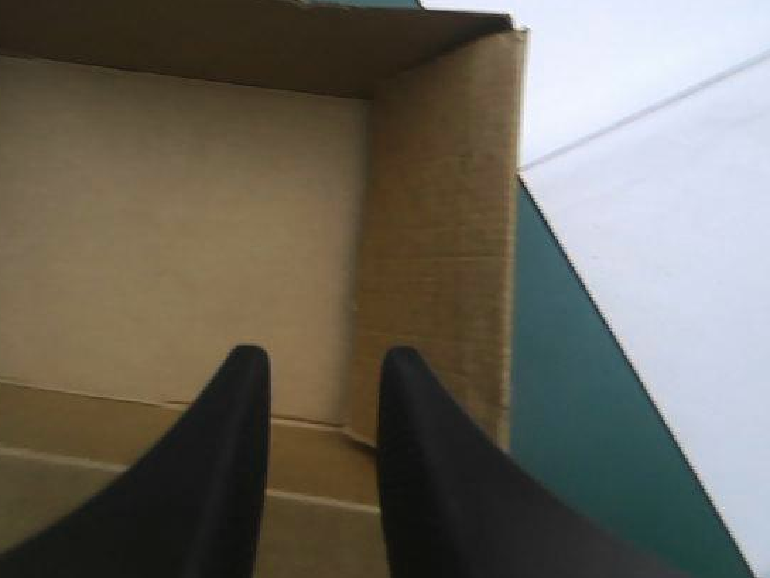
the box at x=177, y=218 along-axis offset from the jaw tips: 218 mm.
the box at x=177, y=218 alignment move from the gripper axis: 71 mm left and 51 mm down.
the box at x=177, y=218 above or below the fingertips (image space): Above.
